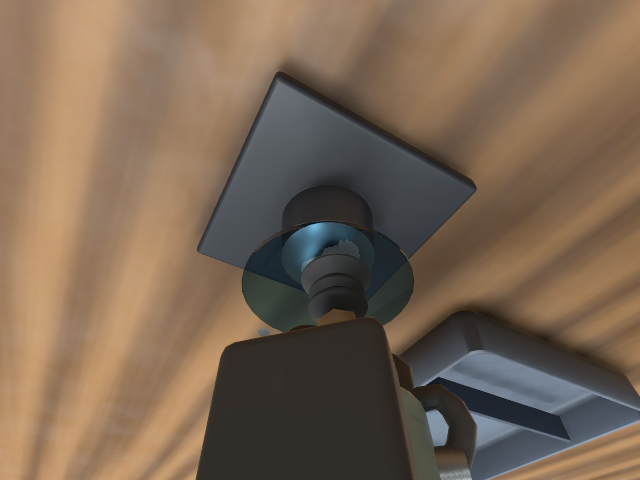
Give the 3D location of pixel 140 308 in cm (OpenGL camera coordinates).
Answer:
(-10.5, -4.0, -21.4)

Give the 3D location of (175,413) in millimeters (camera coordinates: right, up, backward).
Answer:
(-121, -145, -303)

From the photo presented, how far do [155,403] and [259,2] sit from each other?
0.294 metres

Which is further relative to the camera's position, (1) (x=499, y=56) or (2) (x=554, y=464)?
(2) (x=554, y=464)

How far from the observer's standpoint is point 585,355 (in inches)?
9.66

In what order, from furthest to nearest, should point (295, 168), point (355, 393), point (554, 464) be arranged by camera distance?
point (554, 464)
point (295, 168)
point (355, 393)

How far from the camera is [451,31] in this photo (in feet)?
0.393

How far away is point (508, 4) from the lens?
0.377ft

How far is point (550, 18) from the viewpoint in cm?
11.7

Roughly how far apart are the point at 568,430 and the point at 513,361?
143 mm

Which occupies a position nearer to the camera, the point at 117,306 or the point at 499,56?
the point at 499,56

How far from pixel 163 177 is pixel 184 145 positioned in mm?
19

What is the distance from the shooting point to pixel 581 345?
0.780 ft

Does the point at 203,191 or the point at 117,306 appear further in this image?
the point at 117,306

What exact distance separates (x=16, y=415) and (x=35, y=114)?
0.974 ft

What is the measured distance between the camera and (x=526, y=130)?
142mm

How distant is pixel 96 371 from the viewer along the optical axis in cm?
26.0

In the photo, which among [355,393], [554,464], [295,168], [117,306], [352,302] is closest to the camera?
[355,393]

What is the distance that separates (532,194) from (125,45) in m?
0.171

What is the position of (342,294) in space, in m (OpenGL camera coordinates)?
(0.007, -0.017, -0.114)

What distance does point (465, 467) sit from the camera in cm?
7.6

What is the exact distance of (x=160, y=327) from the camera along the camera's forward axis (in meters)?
0.226

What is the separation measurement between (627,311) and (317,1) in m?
0.239
